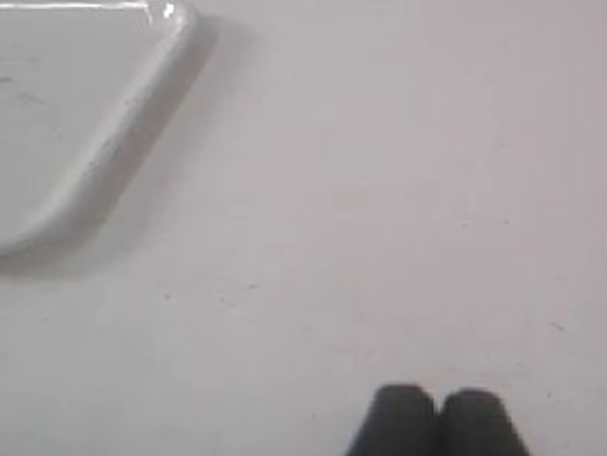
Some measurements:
In this picture, how far from the camera is the point at (x=152, y=437)?

Around 13.0 inches

I'm wondering how far the point at (x=512, y=319) is from the point at (x=361, y=3).

Around 9.1 inches

What's the distance to the point at (x=512, y=319) from the camera position?

Around 14.0 inches

Judging by depth only, is the point at (x=167, y=450) nearer to the viewer than the point at (x=443, y=94)? Answer yes or no.

Yes

Say the depth of the point at (x=283, y=83).

Around 18.9 inches

I'm wondering how far the point at (x=152, y=437) is from the point at (x=443, y=94).

Around 8.2 inches

